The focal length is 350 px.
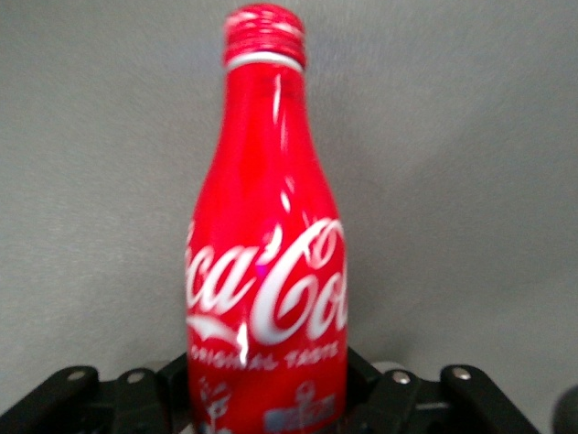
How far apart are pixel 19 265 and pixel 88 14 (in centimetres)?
10.8

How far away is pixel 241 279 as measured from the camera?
0.293ft

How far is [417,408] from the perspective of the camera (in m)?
0.093

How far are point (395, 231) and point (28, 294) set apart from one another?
16.3 cm

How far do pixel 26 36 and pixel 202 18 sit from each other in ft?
0.224

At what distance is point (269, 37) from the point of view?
10.5 cm

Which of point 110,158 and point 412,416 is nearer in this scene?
point 412,416

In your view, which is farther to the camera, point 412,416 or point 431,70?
point 431,70

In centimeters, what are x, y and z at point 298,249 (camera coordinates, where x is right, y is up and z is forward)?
(0.2, -0.8, 9.1)

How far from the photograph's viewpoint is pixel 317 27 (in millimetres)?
144

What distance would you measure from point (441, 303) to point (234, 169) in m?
0.122

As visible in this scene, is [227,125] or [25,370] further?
[25,370]

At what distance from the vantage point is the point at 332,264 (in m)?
0.097

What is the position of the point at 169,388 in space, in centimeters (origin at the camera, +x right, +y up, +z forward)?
(-3.5, -5.0, 10.2)

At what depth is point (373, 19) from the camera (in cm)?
14.4

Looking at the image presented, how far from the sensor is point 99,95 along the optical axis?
0.143 m

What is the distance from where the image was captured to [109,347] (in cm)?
15.9

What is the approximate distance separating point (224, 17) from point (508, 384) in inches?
8.46

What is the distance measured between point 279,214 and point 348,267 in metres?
0.077

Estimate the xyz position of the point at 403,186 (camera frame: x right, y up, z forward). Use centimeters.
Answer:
(5.1, 1.4, 15.5)

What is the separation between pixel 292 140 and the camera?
99 millimetres
